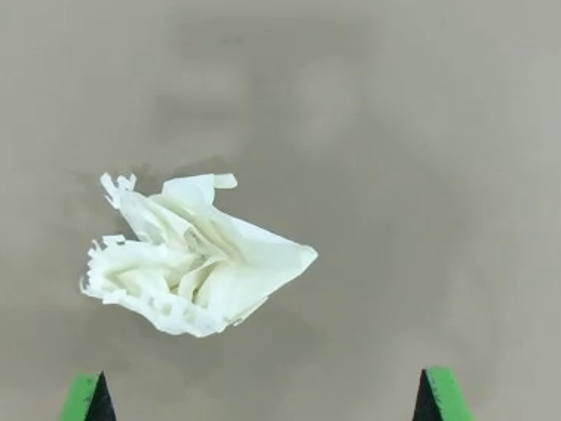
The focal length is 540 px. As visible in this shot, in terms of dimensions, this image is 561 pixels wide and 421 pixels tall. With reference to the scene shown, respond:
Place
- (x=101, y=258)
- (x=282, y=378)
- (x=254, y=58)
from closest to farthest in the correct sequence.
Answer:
(x=101, y=258) < (x=254, y=58) < (x=282, y=378)

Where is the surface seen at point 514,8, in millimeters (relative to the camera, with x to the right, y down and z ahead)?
(101, -88, 208)

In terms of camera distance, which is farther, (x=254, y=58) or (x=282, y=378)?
(x=282, y=378)

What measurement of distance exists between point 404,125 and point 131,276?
0.399 ft

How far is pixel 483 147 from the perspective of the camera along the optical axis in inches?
8.54

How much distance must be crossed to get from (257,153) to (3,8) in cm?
12.8

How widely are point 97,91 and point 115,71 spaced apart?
0.011 metres

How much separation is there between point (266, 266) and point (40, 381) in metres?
0.135

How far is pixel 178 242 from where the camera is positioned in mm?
186

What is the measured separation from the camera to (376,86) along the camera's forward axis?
0.212 meters

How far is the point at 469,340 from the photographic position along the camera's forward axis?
0.231 m

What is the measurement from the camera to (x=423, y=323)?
22.8 centimetres

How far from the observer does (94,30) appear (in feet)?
0.667

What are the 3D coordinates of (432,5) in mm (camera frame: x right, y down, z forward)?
(63, -85, 207)

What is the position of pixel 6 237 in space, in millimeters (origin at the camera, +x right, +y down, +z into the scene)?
(-120, 11, 216)

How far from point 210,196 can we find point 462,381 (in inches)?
5.75

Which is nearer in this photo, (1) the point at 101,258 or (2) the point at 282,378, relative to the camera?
(1) the point at 101,258

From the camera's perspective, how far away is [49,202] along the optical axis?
214mm

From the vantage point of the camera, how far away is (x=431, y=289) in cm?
22.6

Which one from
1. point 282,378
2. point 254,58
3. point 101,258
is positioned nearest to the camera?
point 101,258

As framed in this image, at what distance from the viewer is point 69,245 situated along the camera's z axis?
0.217 metres

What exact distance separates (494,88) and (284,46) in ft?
0.296

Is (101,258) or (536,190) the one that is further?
(536,190)
